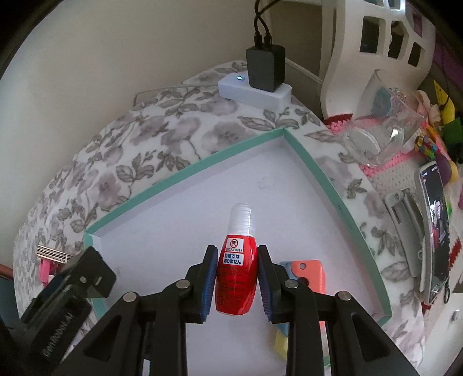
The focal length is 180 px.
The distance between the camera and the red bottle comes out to 98 mm.
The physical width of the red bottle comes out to 24 mm.
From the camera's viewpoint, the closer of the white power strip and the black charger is the black charger.
